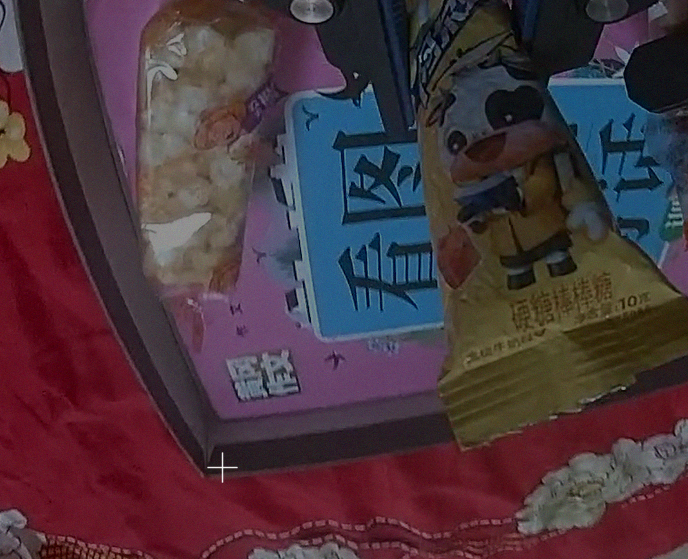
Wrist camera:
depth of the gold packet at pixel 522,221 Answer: 7.0 cm
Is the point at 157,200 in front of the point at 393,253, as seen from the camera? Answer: yep
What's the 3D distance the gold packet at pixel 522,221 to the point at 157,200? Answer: 9.5 cm
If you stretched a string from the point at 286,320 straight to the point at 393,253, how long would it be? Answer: 5.5 cm
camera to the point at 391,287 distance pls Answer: 22.8 cm
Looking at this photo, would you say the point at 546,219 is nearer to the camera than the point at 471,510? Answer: yep
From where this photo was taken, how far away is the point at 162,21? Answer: 10.9 cm
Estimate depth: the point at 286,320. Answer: 23.4 cm
